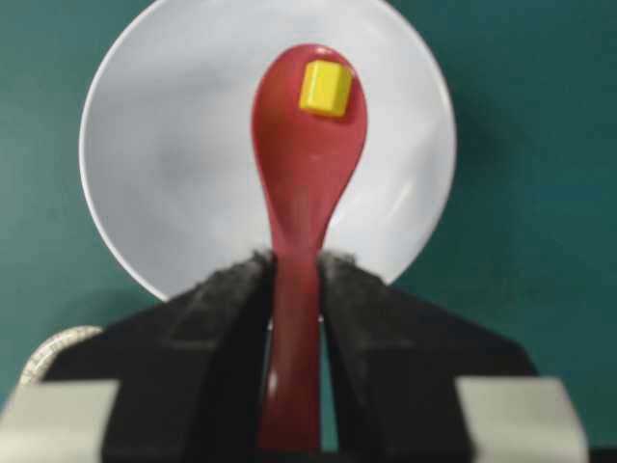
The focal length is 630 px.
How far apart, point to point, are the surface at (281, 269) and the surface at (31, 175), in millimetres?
219 mm
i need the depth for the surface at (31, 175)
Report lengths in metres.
Looks like 0.317 m.
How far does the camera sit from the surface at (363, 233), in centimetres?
It's roughly 28.3 cm from the lens.
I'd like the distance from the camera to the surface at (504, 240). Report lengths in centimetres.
That's 31.5 cm.
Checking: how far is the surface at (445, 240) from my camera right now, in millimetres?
315 mm or so.
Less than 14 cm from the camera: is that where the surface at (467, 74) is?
no
